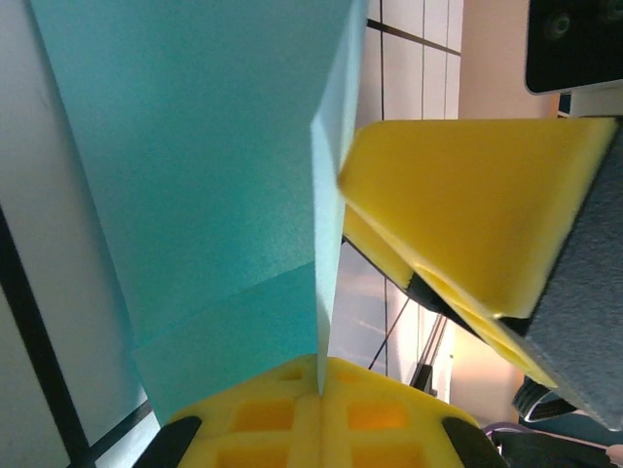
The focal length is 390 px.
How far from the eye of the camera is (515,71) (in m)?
0.48

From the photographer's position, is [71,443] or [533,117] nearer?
[71,443]

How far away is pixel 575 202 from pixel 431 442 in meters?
0.04

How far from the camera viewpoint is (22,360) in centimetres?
6.8

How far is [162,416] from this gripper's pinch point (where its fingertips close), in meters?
0.04

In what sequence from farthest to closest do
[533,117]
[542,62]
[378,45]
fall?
1. [533,117]
2. [378,45]
3. [542,62]

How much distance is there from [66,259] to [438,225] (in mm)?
69

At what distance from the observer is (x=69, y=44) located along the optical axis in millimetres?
68

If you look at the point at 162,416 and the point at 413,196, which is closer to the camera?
the point at 413,196

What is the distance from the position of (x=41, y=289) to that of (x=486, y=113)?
0.54 m

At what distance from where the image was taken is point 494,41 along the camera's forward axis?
473mm

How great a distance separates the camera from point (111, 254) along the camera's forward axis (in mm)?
81

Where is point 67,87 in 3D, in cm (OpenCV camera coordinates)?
(-4.4, -2.7, 6.9)

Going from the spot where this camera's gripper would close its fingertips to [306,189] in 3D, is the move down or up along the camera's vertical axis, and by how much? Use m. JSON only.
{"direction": "up", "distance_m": 0.047}

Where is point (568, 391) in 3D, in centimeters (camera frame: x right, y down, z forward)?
(4.7, 2.8, 6.9)

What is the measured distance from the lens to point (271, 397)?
2.83 inches

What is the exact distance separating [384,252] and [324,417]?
7.4cm

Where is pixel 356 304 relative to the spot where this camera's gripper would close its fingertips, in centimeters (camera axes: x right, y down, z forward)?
(2.5, 0.4, 12.2)

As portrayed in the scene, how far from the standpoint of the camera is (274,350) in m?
0.10

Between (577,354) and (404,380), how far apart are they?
1.014 ft

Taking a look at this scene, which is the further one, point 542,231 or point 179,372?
point 179,372

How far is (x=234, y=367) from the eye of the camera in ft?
0.33

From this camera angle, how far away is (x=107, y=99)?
75mm

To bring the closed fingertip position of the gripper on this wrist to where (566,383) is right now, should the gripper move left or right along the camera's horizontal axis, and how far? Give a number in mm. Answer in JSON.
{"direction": "right", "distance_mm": 43}

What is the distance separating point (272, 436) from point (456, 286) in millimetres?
38

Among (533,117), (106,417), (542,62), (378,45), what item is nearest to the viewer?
(106,417)

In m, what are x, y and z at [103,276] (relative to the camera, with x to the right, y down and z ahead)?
(-0.043, 0.008, 0.080)
